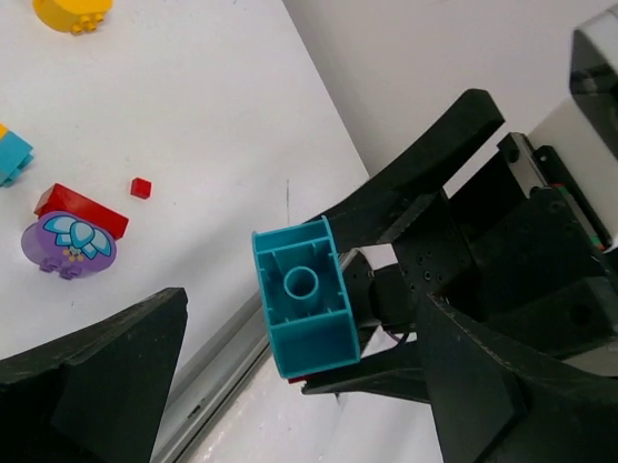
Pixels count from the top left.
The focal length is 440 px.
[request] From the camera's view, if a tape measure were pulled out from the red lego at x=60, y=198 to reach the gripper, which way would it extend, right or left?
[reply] right
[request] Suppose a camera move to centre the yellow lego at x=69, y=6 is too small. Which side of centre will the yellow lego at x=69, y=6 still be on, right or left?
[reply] left
